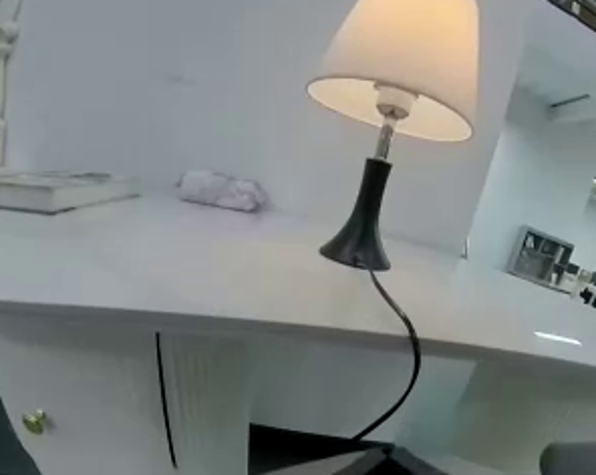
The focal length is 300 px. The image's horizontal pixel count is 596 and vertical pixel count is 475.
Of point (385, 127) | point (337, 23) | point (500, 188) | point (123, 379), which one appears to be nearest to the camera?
point (123, 379)

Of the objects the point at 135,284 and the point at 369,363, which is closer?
the point at 135,284

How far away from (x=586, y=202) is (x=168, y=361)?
4736 millimetres

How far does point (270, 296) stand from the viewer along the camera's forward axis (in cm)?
24.2

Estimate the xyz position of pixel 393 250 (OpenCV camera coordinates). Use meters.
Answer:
(0.174, 0.021, 0.542)

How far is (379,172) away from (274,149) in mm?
387

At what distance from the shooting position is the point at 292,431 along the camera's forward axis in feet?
2.81

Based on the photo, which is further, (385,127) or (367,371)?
(367,371)

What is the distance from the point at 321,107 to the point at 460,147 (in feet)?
1.09

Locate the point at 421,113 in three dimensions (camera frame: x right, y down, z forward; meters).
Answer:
(0.166, -0.183, 0.407)

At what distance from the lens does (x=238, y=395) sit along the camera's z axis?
431 mm

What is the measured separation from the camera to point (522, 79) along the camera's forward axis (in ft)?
8.76

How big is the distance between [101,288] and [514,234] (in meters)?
4.00

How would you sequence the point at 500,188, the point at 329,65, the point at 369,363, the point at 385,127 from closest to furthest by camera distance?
the point at 329,65 < the point at 385,127 < the point at 369,363 < the point at 500,188

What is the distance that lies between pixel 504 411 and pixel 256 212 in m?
0.61

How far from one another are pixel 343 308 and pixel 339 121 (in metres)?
0.55

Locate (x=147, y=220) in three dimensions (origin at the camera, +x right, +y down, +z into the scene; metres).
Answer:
(-0.212, -0.029, 0.437)

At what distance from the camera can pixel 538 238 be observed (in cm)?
304.6

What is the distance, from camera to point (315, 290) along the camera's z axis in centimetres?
27.2

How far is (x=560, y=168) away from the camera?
9.639 ft

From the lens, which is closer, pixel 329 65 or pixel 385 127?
pixel 329 65

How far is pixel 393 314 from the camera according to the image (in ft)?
0.80

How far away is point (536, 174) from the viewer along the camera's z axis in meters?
3.00
